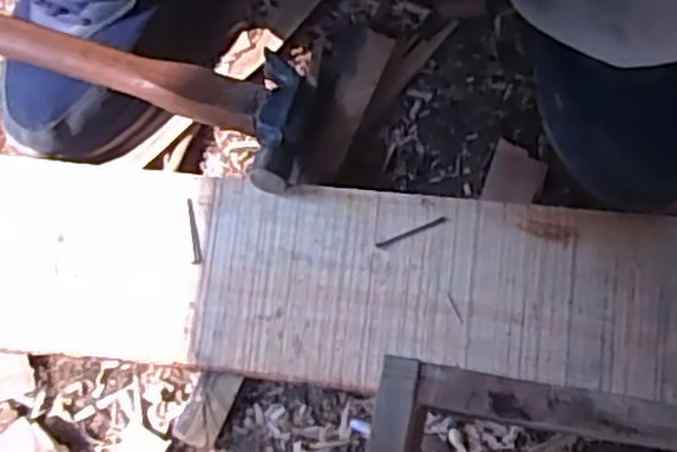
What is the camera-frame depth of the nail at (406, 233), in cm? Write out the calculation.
Opposite edges: (375, 247), (447, 218)
True size across the view ≈ 4.7 cm
Apparent size = √((447 - 375)² + (247 - 218)²) = 78 px
Focal length ≈ 770 px
Depth = focal length × true size / apparent size = 770 × 4.7 / 78 = 46.4 cm
